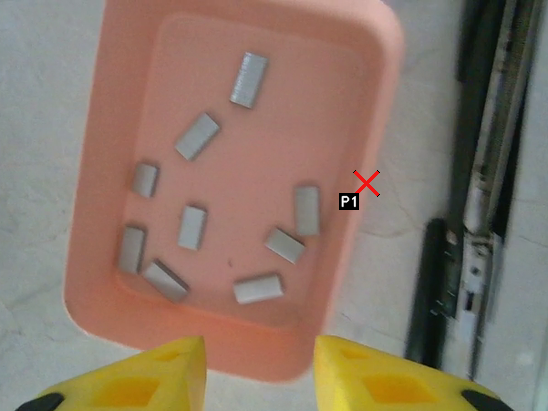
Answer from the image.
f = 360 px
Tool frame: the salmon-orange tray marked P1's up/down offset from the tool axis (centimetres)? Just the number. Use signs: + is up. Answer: +1.7
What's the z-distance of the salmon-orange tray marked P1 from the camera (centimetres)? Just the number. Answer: 15.9
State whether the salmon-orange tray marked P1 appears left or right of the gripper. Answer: right
